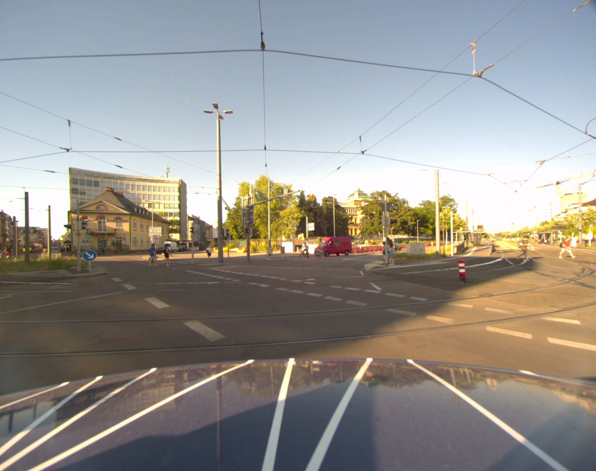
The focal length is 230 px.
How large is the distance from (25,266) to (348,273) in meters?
24.0

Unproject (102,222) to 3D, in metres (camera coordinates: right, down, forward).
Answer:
(-41.81, -2.77, 48.06)

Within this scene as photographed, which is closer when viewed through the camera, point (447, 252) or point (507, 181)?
point (507, 181)

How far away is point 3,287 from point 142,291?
23.8ft

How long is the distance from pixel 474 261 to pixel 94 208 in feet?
210

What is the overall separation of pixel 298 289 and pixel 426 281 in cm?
548

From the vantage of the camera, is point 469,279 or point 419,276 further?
point 419,276

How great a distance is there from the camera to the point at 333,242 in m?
32.1

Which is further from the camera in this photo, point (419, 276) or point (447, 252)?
point (447, 252)

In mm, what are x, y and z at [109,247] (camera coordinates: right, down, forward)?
(-37218, 2459, 44313)

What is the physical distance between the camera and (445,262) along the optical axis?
1703 cm

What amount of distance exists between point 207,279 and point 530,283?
44.9 feet

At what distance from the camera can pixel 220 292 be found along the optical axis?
810cm

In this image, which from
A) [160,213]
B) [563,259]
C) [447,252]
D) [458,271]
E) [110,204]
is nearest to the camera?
[458,271]

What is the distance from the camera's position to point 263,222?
6689 cm

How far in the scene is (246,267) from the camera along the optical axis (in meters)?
16.8

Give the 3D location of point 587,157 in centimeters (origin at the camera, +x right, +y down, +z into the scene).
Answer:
(1282, -345, 1069)

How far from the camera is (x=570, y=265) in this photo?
14.4 metres

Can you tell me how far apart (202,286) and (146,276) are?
19.1 ft

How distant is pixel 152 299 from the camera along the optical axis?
280 inches

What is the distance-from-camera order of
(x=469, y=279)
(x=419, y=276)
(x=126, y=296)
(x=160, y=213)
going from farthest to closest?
1. (x=160, y=213)
2. (x=419, y=276)
3. (x=469, y=279)
4. (x=126, y=296)

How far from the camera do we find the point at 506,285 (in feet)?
28.4

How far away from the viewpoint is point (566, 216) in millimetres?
43189
